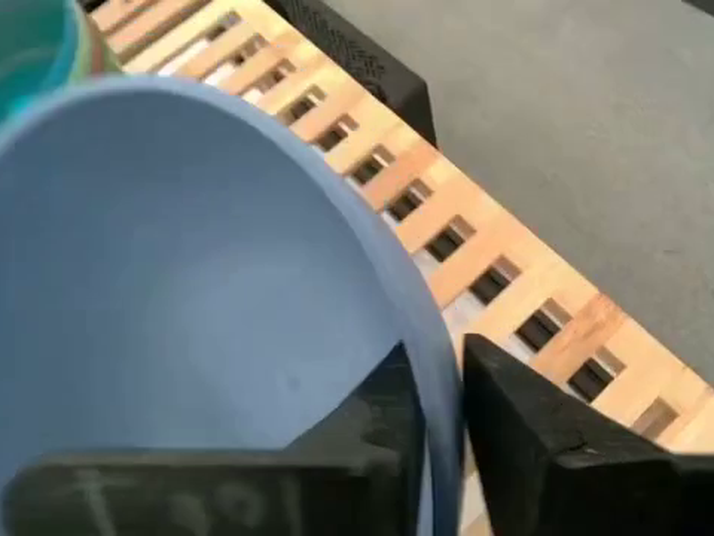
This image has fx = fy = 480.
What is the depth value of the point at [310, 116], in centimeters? 24.6 cm.
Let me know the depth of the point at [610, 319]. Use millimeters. 181 mm.
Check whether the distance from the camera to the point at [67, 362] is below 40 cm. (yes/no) Yes.
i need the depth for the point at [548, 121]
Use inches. 52.1 in.
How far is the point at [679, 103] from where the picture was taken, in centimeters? 126.3 cm.
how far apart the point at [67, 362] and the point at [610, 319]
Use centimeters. 19.4 cm.
